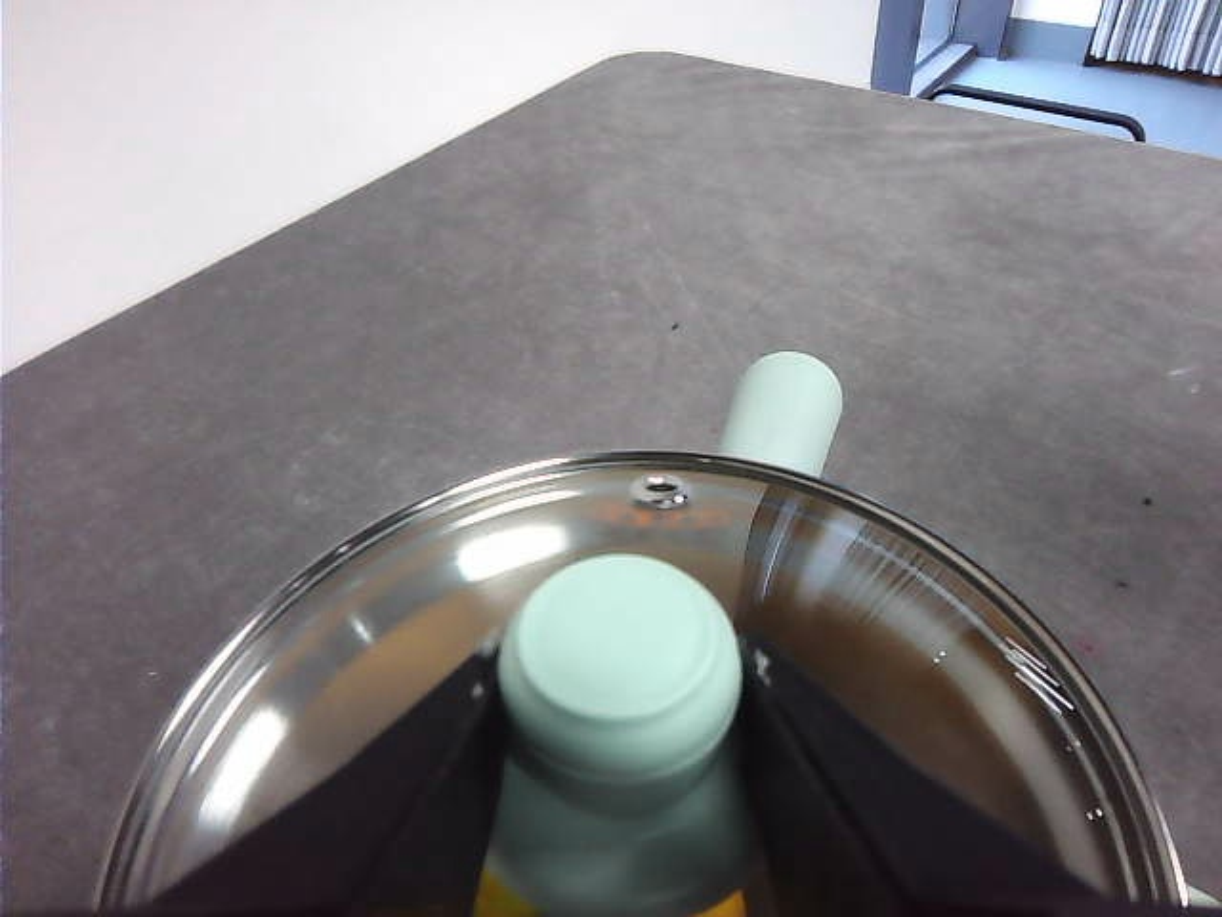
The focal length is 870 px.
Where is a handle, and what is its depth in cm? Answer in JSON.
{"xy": [787, 402], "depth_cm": 23.5}
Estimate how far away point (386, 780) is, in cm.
8.5
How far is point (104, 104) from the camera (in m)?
0.472
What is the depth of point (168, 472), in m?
0.414
